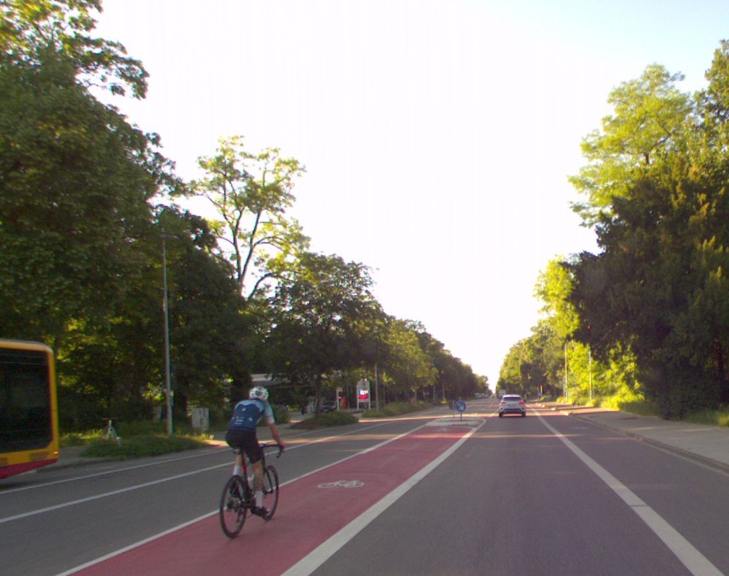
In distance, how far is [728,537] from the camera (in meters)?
5.58

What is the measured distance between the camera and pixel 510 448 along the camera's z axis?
1677cm

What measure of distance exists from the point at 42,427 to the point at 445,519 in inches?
492

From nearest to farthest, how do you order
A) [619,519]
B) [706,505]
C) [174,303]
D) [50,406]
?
[619,519]
[706,505]
[50,406]
[174,303]

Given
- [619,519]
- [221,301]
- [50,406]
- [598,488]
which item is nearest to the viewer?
[619,519]

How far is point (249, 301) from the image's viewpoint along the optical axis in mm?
52128

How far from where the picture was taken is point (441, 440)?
69.5 feet

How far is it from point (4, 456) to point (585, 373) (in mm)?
56625

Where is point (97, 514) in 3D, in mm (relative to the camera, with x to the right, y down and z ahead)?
(-3634, 3236, 10039)

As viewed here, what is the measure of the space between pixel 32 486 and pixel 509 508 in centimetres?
1221

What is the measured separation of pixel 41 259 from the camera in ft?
69.9

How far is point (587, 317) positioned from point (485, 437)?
7.14m

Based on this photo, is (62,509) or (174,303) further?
(174,303)

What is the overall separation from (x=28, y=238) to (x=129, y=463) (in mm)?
6923

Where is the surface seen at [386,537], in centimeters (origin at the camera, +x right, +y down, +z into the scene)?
(26, 260, 672)

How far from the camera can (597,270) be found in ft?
84.1

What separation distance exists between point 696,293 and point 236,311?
29097mm

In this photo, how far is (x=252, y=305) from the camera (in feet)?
162

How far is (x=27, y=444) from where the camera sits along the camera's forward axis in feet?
53.9

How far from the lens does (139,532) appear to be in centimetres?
817

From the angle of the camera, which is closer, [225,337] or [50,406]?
[50,406]

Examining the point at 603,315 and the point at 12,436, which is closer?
the point at 12,436

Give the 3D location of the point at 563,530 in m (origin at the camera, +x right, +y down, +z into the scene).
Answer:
(2.15, 2.58, 6.47)
